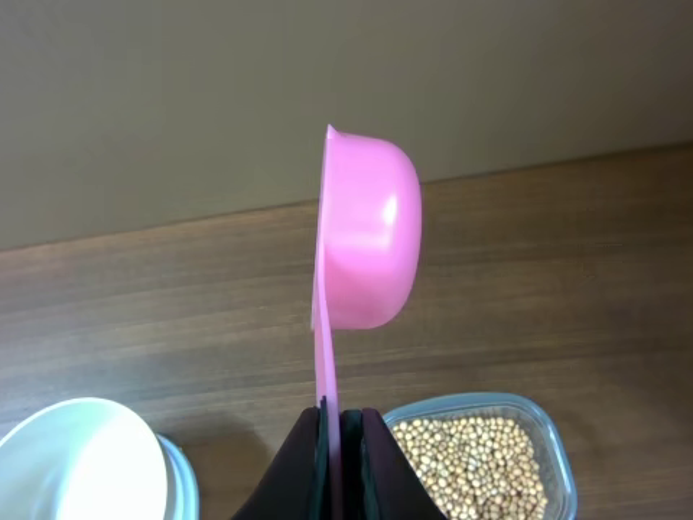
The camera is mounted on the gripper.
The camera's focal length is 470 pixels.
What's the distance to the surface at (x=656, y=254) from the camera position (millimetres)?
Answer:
The depth is 531 millimetres.
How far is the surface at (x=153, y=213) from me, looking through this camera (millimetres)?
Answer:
Close to 591 millimetres.
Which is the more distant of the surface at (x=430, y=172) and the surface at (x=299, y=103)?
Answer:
I think the surface at (x=430, y=172).
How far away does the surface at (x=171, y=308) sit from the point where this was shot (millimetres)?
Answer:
The depth is 550 millimetres.
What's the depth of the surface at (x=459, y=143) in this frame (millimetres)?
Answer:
I'd say 556 millimetres.
